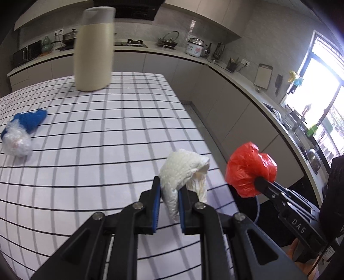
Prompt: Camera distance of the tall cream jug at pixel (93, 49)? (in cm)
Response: It's about 22.8 centimeters away.

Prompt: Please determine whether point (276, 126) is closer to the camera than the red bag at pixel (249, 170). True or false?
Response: False

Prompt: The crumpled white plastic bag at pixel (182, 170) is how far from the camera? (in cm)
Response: 9.9 centimeters, roughly.

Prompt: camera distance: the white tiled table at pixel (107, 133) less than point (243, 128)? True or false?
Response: True

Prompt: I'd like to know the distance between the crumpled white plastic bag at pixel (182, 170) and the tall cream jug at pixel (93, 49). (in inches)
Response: Looks like 14.2 inches.

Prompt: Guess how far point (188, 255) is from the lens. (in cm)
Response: Approximately 13.6 centimeters.

